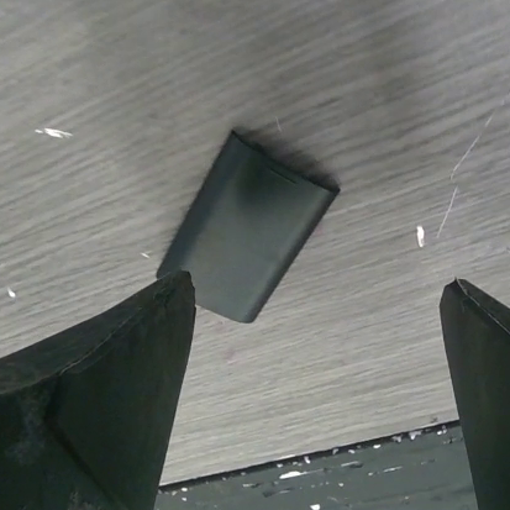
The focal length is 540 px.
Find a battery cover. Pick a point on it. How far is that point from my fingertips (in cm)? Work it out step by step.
Where the fingertips would meet: pixel (316, 289), depth ≈ 14.9 cm
Battery cover: pixel (248, 227), depth ≈ 18.1 cm
Forward = object depth - fingertip depth = 18.1 - 14.9 = 3.2 cm
Right of the fingertips ≈ -2.4 cm
Down from the fingertips ≈ -1.7 cm
Straight-line distance = √(forward² + right² + down²) = √(3.2² + (-2.4)² + (-1.7)²) = 4.3 cm
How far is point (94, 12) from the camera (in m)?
0.151
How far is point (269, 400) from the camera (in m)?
0.232
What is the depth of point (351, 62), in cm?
15.4
